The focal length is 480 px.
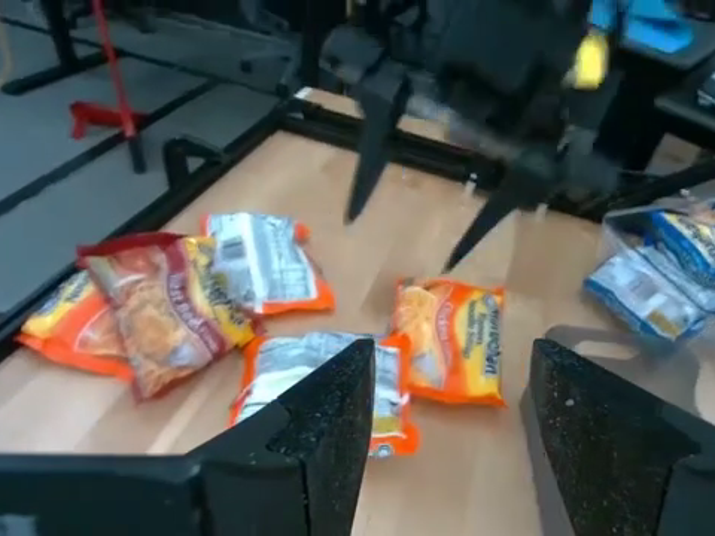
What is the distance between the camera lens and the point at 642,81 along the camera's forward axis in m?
0.952

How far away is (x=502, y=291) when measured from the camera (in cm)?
49.7

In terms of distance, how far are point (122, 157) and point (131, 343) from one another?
203.3cm

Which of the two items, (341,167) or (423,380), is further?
(341,167)

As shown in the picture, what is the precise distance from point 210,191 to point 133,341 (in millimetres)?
279

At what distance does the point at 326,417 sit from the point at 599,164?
9.66 inches

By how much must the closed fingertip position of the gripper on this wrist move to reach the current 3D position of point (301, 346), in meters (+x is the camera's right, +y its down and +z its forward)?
(-0.065, 0.043, 0.284)

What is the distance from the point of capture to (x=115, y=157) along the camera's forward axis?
2.155m

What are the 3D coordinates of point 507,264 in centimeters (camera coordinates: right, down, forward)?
(18.3, -0.4, 57.4)

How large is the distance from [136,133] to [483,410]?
2.208 meters

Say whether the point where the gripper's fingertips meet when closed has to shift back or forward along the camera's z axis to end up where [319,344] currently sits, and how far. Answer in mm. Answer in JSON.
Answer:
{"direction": "forward", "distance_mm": 287}

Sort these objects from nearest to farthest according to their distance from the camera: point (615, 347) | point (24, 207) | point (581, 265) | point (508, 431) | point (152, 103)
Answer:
point (508, 431)
point (615, 347)
point (581, 265)
point (24, 207)
point (152, 103)

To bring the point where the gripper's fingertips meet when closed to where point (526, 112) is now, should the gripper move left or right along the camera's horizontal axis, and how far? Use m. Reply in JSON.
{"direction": "right", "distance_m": 0.069}

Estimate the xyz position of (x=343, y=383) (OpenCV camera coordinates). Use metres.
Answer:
(-0.002, 0.019, 0.082)

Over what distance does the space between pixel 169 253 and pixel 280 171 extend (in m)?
0.275

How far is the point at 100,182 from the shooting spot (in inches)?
79.17

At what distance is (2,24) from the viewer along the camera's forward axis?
2.929 metres

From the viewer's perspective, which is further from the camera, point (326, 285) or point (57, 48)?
point (57, 48)

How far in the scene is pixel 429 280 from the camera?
0.499 m

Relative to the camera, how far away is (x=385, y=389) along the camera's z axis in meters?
0.372

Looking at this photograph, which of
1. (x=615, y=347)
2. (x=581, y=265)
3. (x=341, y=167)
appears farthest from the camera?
(x=341, y=167)

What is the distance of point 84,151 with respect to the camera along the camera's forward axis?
2163 mm

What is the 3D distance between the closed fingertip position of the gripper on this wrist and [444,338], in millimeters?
337

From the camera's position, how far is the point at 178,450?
0.366 metres

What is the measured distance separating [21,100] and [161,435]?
8.608 ft

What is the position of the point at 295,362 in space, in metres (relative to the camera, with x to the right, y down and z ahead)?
(-0.047, 0.073, 0.380)

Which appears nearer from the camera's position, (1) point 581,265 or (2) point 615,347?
(2) point 615,347
